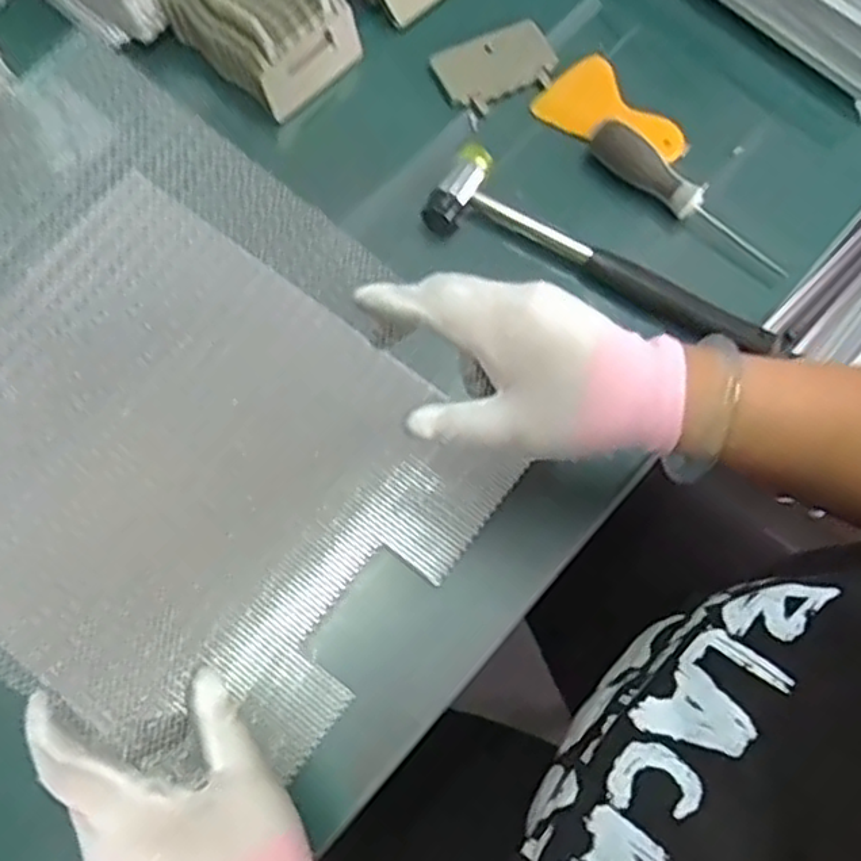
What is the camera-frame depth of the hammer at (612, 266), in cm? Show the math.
Edge pixels: (458, 152), (777, 354)
True size across the line of sight ≈ 24.8 cm
Apparent size = √((777 - 458)² + (354 - 152)²) = 378 px
Focal length ≈ 840 px
Distance = focal length × true size / apparent size = 840 × 24.8 / 378 = 55.1 cm
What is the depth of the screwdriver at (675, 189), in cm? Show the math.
Edge pixels: (591, 136), (786, 272)
True size across the line of sight ≈ 16.0 cm
Apparent size = √((786 - 591)² + (272 - 136)²) = 238 px
Distance = focal length × true size / apparent size = 840 × 16.0 / 238 = 56.5 cm
